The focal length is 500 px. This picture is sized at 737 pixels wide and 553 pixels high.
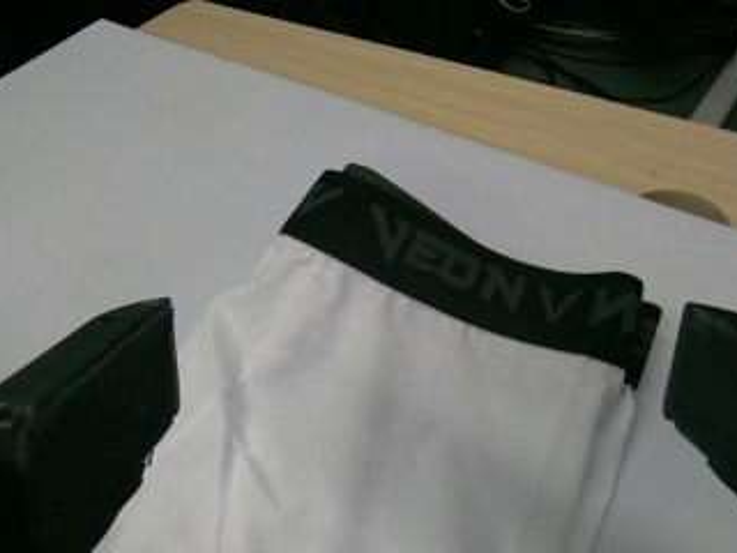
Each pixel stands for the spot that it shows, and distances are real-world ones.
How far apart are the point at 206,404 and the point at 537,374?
5.32 inches

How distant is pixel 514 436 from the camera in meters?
0.18

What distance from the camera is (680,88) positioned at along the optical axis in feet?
4.25

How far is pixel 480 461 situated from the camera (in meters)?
0.18

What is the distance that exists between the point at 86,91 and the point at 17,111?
0.202 ft

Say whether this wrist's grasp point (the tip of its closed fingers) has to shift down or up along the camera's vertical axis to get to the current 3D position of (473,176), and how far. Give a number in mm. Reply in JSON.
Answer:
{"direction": "up", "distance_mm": 62}

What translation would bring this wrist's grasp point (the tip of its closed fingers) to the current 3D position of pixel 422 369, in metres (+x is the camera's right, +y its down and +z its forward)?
(0.012, 0.030, 0.081)

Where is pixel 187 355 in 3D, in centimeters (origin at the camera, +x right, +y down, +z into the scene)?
(-8.1, 3.6, 22.5)

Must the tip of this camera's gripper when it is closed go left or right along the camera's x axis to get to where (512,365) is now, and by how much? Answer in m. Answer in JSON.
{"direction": "right", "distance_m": 0.044}

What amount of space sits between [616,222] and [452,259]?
0.09m

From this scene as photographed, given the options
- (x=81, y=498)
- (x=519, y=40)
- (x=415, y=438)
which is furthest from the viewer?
(x=519, y=40)

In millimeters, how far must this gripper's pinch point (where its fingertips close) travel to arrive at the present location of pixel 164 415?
55

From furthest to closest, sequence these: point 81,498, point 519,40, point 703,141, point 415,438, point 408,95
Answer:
point 519,40
point 408,95
point 703,141
point 415,438
point 81,498

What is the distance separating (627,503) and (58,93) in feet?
1.64

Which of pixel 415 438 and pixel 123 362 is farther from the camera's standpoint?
pixel 415 438

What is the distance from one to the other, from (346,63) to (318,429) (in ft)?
1.06

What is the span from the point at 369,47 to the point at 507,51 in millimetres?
1231

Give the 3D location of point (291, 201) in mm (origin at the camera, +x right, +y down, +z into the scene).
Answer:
(-44, -43, 287)

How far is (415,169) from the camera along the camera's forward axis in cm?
28.6

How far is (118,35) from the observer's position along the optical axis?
0.48 metres

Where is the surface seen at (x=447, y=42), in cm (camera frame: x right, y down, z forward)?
(21.2, -62.2, 132.5)

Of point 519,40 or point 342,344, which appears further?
point 519,40

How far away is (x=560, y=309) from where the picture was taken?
0.19 metres

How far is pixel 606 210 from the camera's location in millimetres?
243

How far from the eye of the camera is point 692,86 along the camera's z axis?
129.2 cm

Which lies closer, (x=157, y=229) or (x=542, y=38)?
(x=157, y=229)

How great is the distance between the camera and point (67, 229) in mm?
308
